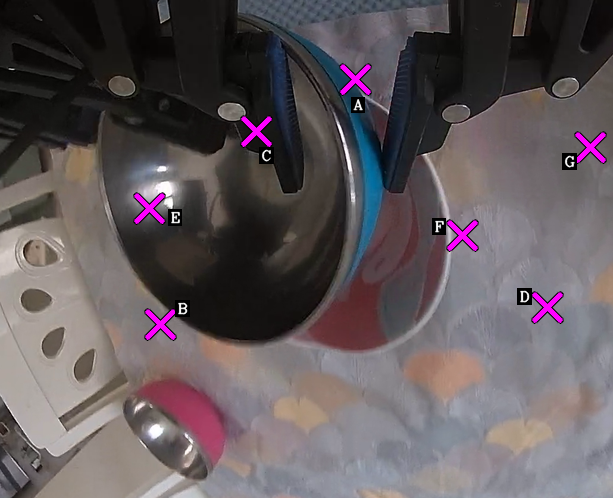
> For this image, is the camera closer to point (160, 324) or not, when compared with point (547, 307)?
no
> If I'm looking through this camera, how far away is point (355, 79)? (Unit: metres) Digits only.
0.194
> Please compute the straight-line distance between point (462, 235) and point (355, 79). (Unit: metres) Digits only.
0.110
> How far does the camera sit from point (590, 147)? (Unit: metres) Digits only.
0.150
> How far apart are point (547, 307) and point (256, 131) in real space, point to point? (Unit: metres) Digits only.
0.200
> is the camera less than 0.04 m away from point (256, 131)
no
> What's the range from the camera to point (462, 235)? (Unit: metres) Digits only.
0.200
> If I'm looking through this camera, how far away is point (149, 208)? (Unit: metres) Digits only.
0.158
